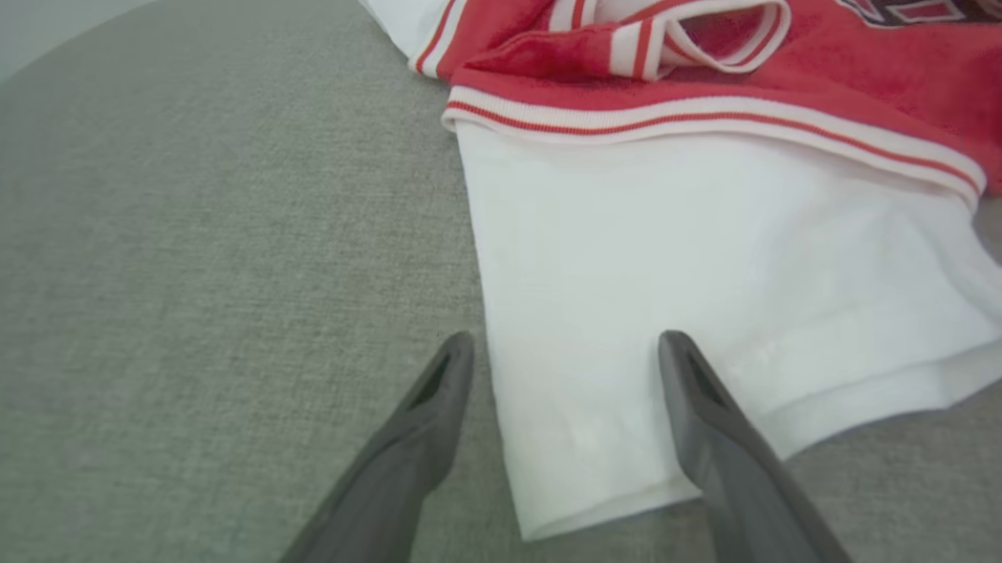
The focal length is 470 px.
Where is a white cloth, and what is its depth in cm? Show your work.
Position in the image: (741, 240)
Endpoints: (486, 331), (990, 258)
Apparent size = sqrt((990 - 486)^2 + (331 - 258)^2) = 509 px
Physical size: about 12.2 cm
Depth = focal length * physical size / apparent size = 470 * 12.2 / 509 = 11.3 cm
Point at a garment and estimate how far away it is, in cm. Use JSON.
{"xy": [741, 130], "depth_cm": 12.9}
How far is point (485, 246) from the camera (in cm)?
12.1
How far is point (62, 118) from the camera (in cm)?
16.8
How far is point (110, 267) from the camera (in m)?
0.119
